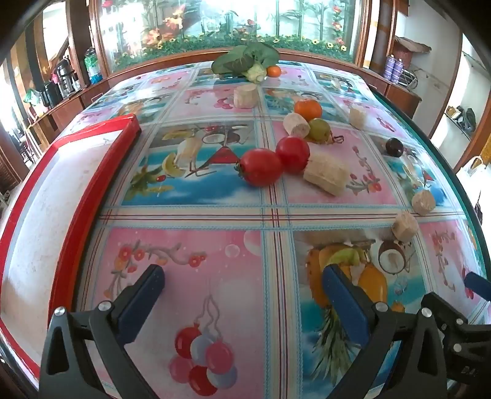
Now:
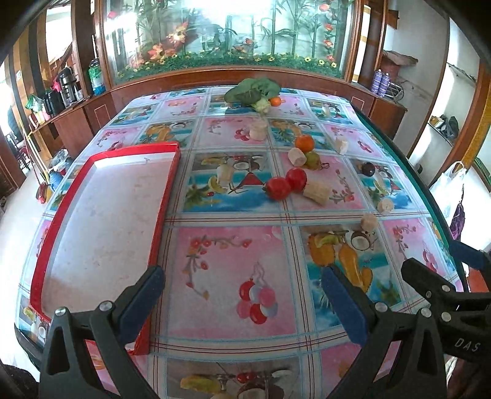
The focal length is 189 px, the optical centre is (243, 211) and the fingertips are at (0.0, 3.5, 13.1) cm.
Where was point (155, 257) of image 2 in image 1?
[69, 270]
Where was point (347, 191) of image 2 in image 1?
[371, 178]
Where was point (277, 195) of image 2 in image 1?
[257, 178]
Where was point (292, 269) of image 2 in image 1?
[272, 312]
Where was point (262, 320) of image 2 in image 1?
[208, 391]
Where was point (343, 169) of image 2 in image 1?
[363, 147]
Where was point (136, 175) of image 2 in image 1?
[87, 158]
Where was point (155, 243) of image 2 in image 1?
[65, 250]
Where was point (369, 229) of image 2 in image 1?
[404, 237]
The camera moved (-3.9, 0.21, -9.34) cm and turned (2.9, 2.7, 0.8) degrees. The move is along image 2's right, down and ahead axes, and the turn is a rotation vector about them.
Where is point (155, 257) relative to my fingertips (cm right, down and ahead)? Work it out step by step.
Same point in image 1: (69, 270)
Lens distortion: too large to triangulate
Depth by eye: about 17.2 cm
Right of the camera: about -8.9 cm
Down from the camera: about 4.7 cm
From the fingertips = (right, down, depth) - fingertips = (-8.9, 4.7, 17.2) - (0.0, 3.5, 13.1) = (-8.9, 1.2, 4.1) cm
If I closed now, would that point be between the fingertips? no
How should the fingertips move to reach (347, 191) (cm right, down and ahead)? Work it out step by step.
Same point in image 1: (371, 178)
Lens distortion: too large to triangulate
Depth by eye: about 26.3 cm
Right of the camera: about 16.5 cm
Down from the camera: about -3.0 cm
From the fingertips = (right, down, depth) - fingertips = (16.5, -3.0, 26.3) - (0.0, 3.5, 13.1) = (16.5, -6.5, 13.2) cm
If I closed now, would that point be between the fingertips? no
